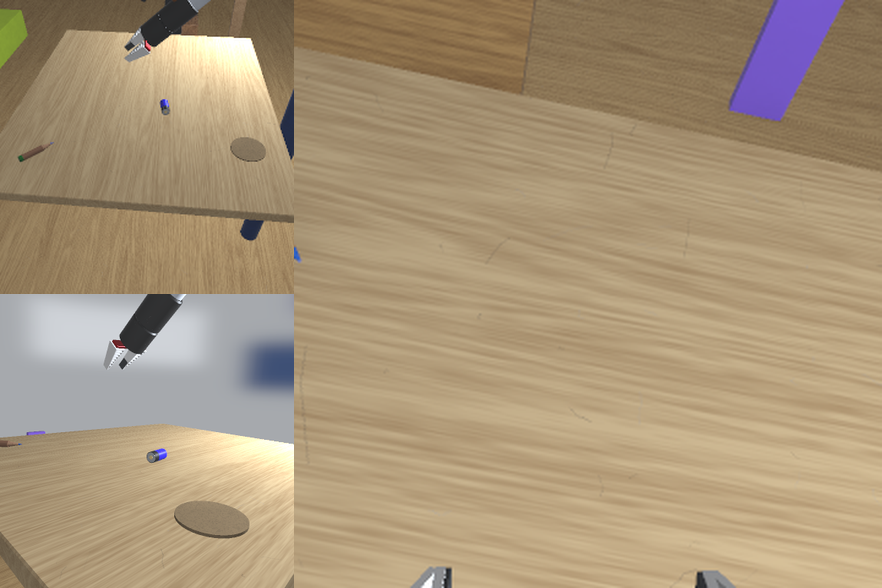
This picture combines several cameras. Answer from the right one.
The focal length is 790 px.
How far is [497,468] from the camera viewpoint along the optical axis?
38.3cm

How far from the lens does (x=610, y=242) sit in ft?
1.544

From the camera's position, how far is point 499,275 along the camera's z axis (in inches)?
17.48

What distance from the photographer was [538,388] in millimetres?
410

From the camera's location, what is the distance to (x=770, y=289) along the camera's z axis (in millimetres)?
473

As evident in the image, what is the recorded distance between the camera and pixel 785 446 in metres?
0.418

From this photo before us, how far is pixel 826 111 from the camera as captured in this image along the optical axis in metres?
1.978

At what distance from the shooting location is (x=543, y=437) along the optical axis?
396 mm
